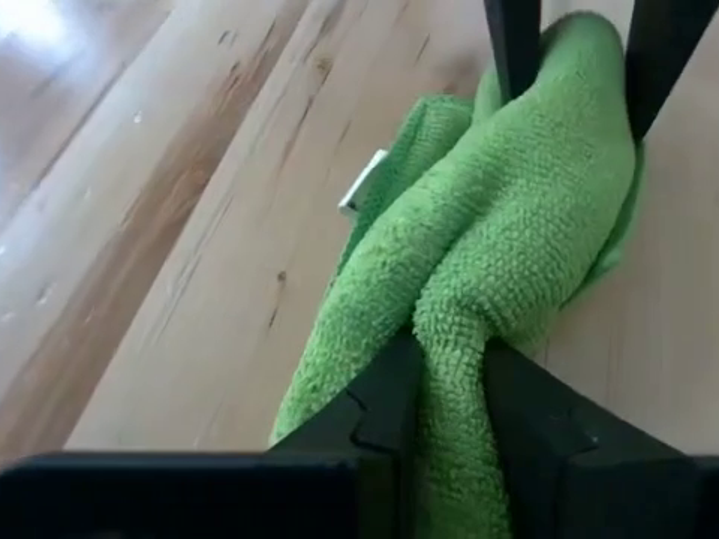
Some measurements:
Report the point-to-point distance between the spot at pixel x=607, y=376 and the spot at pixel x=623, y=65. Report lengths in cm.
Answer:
8.6 centimetres
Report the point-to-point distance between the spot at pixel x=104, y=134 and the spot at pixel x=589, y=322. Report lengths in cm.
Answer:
16.9 centimetres
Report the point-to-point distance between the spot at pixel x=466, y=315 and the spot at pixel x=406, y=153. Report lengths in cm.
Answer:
6.0 centimetres
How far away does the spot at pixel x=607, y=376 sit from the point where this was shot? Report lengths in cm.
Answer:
11.6 centimetres
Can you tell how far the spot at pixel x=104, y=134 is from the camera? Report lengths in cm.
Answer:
17.6 centimetres
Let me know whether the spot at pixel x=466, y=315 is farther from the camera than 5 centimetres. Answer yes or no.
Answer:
yes
